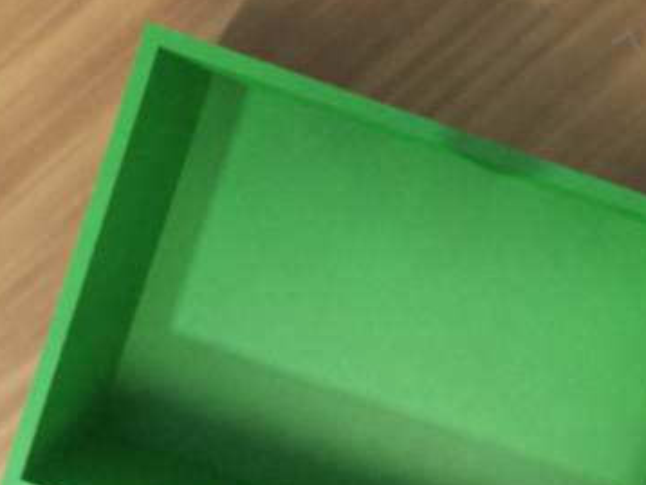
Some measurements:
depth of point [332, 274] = 19.7 cm
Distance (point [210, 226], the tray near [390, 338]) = 5.2 cm
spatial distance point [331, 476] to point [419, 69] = 10.4 cm
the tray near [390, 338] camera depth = 19.5 cm
